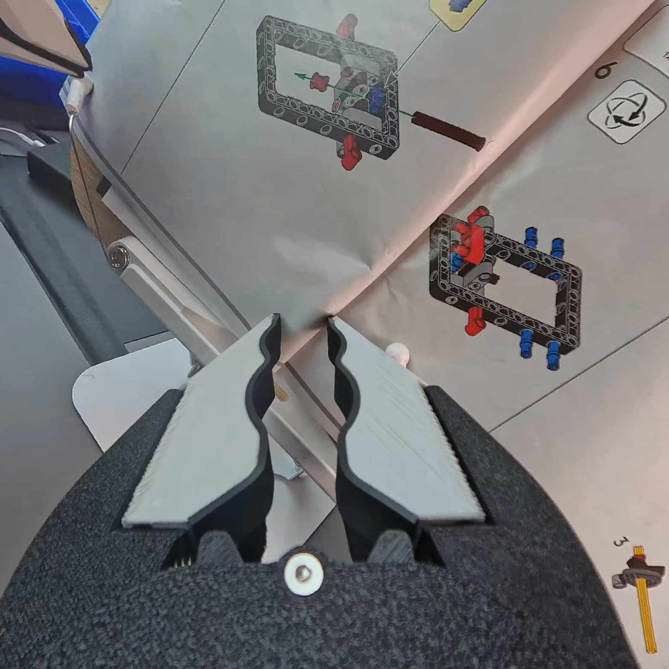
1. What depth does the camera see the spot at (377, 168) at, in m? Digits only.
0.134
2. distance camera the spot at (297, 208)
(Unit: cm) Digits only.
14.4
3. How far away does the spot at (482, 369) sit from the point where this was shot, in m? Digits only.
0.134
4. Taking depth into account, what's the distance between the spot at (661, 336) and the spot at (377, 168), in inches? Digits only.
4.3
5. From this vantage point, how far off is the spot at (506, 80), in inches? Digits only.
4.9
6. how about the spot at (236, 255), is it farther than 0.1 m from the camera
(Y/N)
Y
